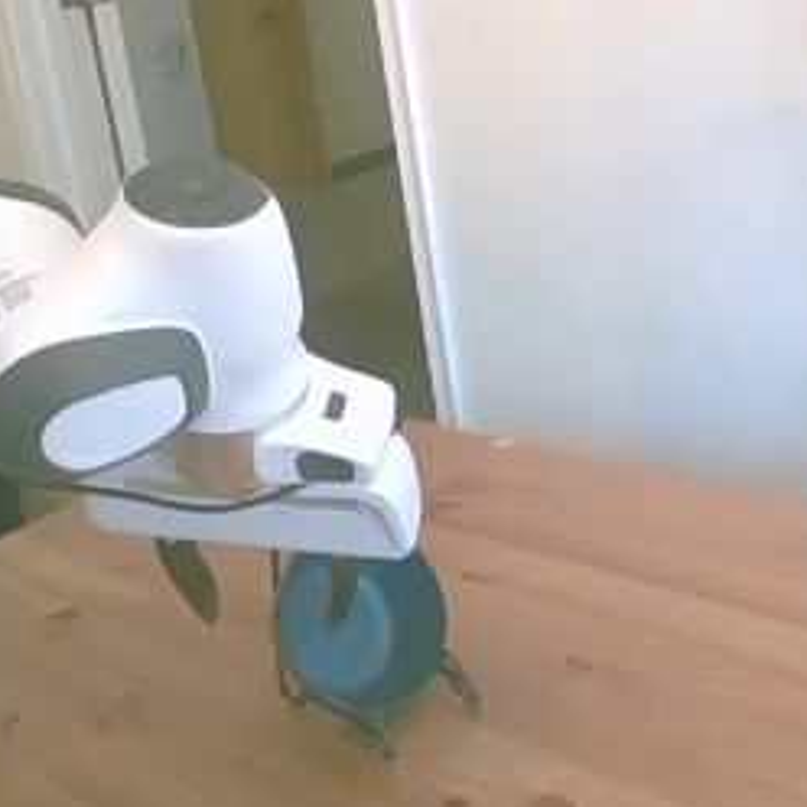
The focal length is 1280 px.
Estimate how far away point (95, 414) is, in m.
0.595
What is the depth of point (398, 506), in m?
0.719
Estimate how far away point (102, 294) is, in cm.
59.6
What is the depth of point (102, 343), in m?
0.592
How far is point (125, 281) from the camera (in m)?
0.599
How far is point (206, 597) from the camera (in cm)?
81.6
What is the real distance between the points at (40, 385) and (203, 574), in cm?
26.9
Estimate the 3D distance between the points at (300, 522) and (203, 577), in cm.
10.5
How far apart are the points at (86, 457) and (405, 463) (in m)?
0.192
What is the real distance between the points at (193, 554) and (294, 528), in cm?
8.1
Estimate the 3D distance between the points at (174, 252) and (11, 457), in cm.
12.0
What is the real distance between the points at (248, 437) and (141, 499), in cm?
11.7
